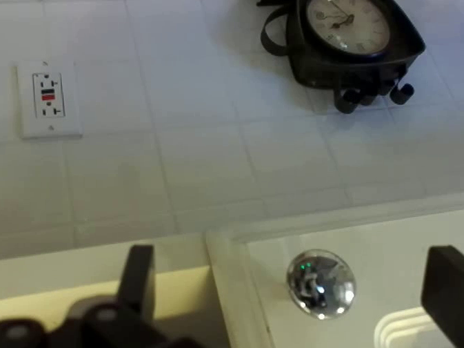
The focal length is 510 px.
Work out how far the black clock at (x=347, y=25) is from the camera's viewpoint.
Roughly 69.9 cm.

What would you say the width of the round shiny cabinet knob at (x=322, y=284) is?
Roughly 2.8 cm.

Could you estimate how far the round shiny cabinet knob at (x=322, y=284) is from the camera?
Roughly 21.3 cm.

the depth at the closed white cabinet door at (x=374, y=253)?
Roughly 24.1 cm.

